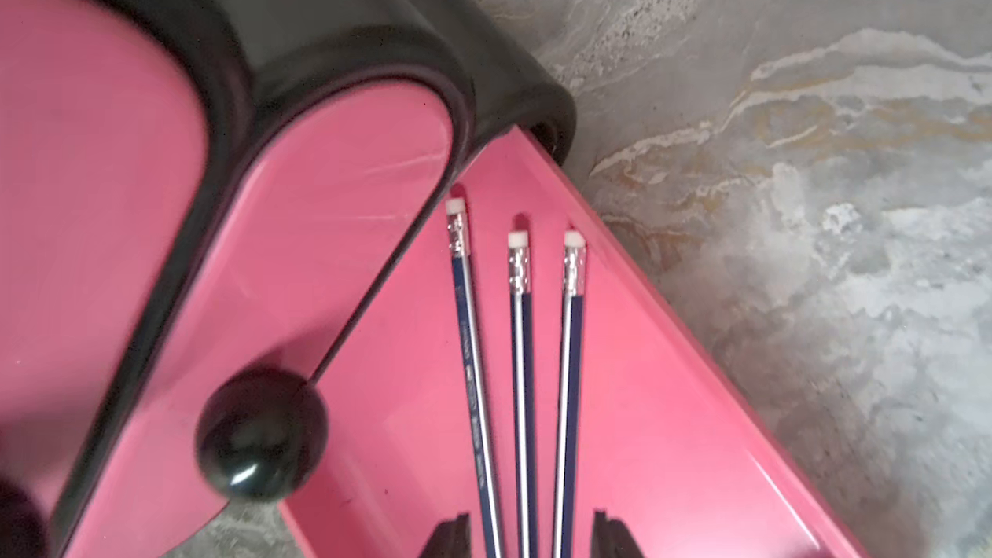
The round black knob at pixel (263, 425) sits 0.07 m from the gripper's fingertips.
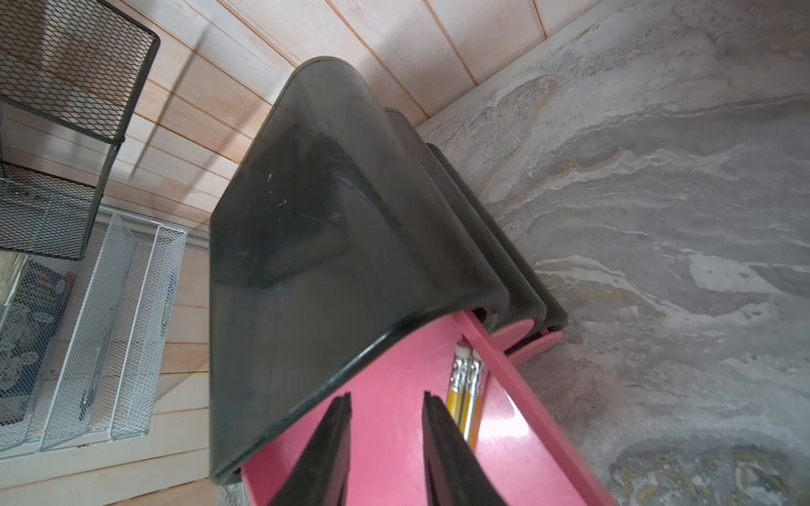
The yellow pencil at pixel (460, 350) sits 0.05 m from the gripper's fingertips.
